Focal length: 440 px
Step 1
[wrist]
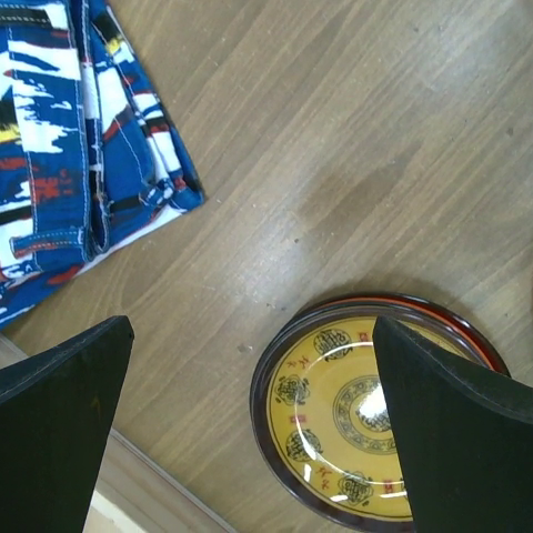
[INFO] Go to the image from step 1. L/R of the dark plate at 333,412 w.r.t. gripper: right
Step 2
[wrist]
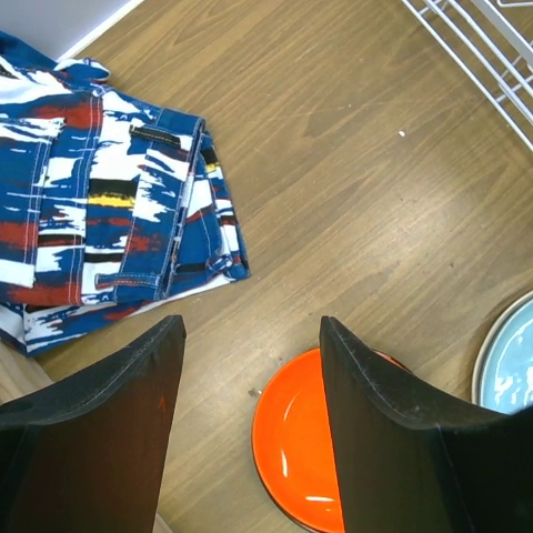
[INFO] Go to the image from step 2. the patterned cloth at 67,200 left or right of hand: left
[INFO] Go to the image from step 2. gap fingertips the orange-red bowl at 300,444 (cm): 25.6
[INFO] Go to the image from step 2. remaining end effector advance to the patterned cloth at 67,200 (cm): 21.5
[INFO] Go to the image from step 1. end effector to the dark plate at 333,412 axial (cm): 2.8
